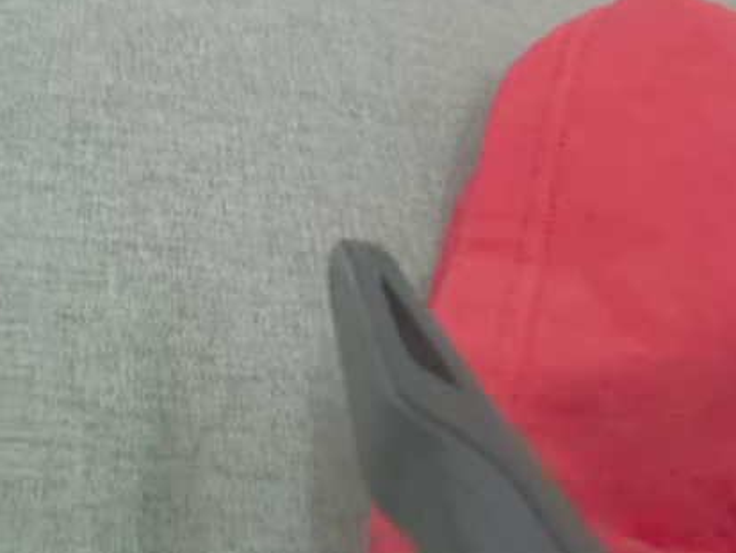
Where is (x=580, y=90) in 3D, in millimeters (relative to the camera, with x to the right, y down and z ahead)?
(50, -46, 226)

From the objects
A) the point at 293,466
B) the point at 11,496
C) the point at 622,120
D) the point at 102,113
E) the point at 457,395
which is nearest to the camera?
the point at 457,395

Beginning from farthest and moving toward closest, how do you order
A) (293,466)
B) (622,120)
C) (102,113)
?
(622,120) → (102,113) → (293,466)

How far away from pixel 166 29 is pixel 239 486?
0.410 feet

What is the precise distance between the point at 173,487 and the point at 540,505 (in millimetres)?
92

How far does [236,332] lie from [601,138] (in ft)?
0.323

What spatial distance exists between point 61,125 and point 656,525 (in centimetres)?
14.2

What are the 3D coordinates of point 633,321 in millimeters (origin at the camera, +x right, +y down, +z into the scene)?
(47, 8, 175)

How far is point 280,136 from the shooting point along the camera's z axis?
0.692ft

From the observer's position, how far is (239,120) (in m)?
0.209

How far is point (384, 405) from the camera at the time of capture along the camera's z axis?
88 mm

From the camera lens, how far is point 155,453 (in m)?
0.154

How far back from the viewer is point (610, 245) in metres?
0.194

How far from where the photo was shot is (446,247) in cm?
20.3

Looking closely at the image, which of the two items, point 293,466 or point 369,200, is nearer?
point 293,466

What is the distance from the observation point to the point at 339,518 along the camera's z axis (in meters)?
0.163

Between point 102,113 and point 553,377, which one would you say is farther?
point 102,113

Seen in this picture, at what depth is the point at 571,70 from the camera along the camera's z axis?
0.232 metres

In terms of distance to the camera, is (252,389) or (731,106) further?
(731,106)

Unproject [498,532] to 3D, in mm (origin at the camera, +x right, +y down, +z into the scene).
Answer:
(10, 21, 75)

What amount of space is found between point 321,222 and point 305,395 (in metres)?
0.045

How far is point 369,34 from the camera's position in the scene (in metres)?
0.252

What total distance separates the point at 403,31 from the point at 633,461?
14.5 cm
